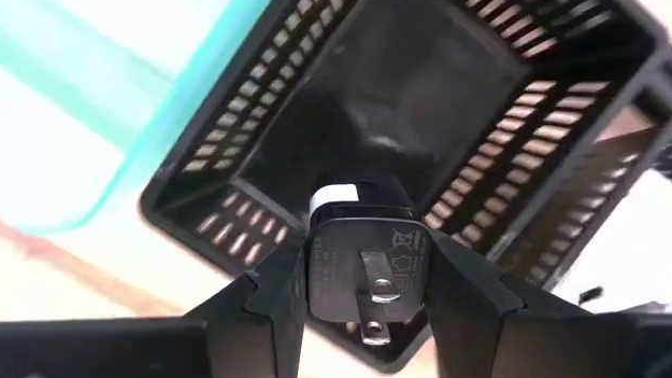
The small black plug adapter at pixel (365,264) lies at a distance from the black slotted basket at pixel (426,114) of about 9.8 centimeters.
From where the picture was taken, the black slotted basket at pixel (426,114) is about 16.7 centimeters away.
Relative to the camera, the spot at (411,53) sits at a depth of 16.1 centimeters.
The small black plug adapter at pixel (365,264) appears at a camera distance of 9.4 centimeters.
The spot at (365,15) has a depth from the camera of 15.7 centimeters.
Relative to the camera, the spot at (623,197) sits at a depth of 12.6 centimeters.
